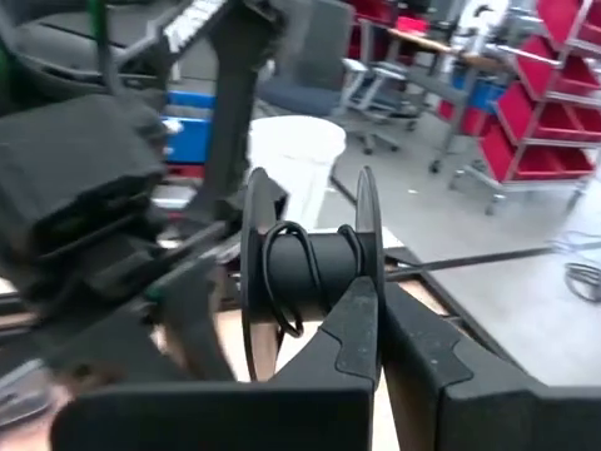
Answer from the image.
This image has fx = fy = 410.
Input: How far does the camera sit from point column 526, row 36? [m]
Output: Roughly 2.74 m
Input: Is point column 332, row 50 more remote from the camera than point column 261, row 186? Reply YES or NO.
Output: YES
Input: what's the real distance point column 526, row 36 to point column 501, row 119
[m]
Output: Roughly 0.59 m
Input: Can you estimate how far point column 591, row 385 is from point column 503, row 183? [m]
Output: Roughly 1.61 m
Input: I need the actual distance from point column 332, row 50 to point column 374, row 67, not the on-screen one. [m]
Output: Roughly 0.79 m
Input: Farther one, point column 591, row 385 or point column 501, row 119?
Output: Point column 501, row 119
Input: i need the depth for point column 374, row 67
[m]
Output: Roughly 3.41 m
